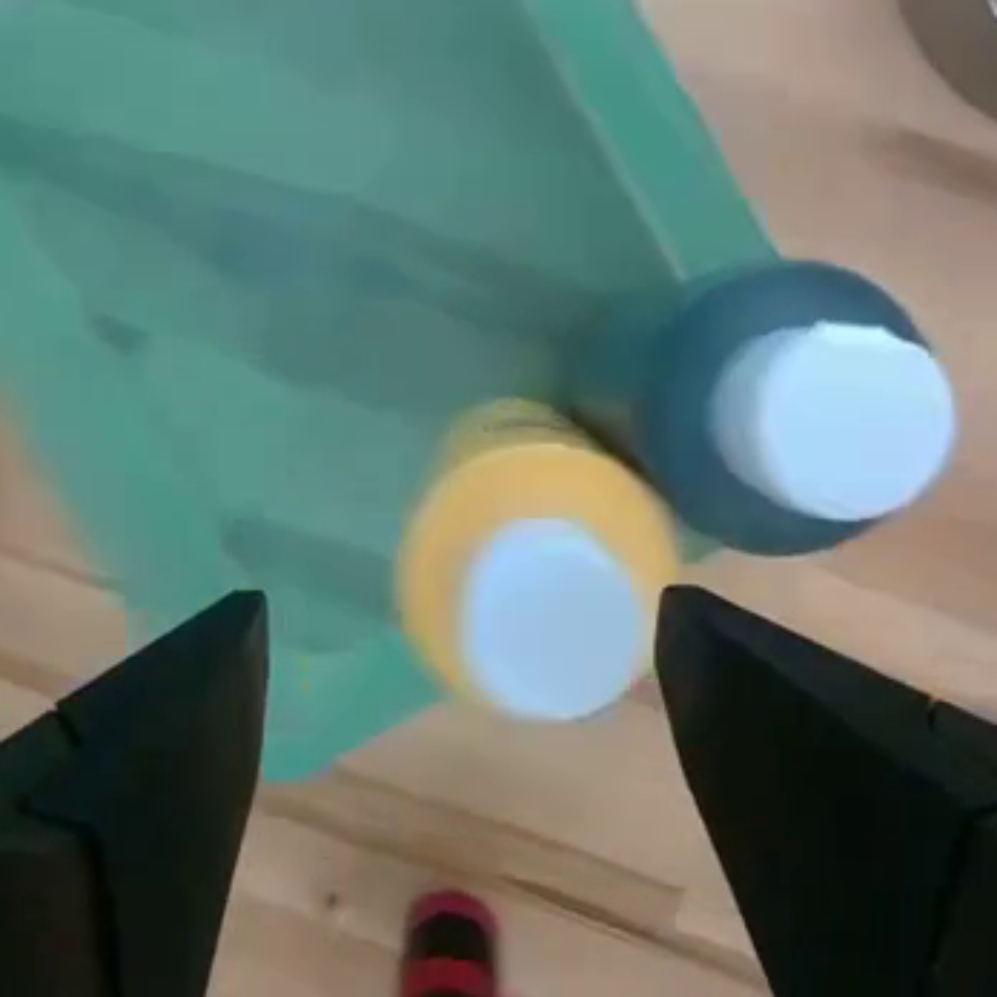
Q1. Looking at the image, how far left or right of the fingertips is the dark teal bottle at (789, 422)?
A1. My estimate is 4.3 centimetres right.

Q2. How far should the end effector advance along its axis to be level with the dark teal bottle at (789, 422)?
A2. That'd be 2.6 centimetres.

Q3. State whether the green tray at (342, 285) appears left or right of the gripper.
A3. Left, no doubt.

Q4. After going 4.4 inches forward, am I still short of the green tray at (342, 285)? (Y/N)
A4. Y.

